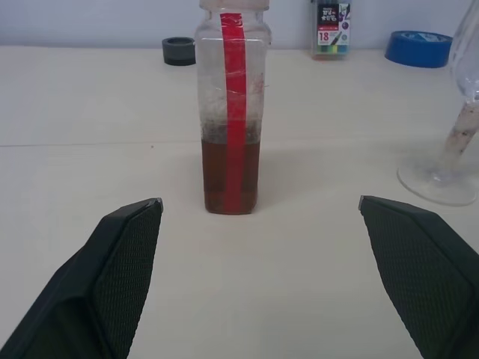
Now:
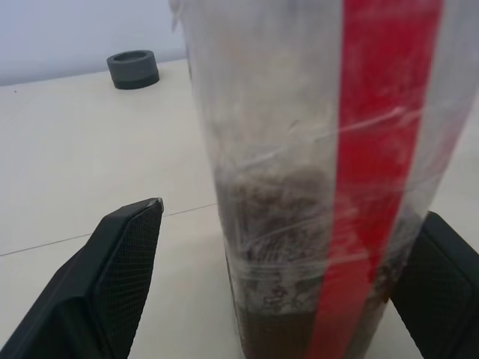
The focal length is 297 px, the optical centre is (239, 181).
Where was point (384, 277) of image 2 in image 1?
[250, 140]
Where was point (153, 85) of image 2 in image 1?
[191, 65]
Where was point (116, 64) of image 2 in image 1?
[168, 45]
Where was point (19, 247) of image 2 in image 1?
[99, 140]
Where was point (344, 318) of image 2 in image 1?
[233, 152]
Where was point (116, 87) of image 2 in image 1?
[165, 62]
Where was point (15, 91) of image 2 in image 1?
[94, 54]
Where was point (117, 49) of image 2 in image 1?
[171, 34]
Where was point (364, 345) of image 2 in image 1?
[245, 174]
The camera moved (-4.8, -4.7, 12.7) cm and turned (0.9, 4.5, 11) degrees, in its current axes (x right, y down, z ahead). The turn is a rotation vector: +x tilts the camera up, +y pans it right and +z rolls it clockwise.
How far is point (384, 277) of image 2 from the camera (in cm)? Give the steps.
Same point in image 1: (250, 140)
Lens distortion: small
With the camera's turn undone = (250, 140) rotated by (-0.9, -4.5, -11) degrees = (219, 146)
Disparity in x = 219 - 384 = -165 px
Pixels from centre = 219 - 239 = -20 px
Depth = (focal length * move right - pixels from centre * move ahead) / disparity = (297 * (-4.8) - (-20) * 12.7) / (-165) = (-1425.6 - (-254)) / (-165) = -1171.6 / (-165) = 7.1 cm
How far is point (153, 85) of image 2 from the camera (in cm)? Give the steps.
Same point in image 1: (191, 65)
Lens distortion: small
With the camera's turn undone = (191, 65) rotated by (-0.9, -4.5, -11) degrees = (146, 82)
Disparity in x = 146 - 153 = -7 px, too small to triangulate
Estimated depth ~ 38.9 cm
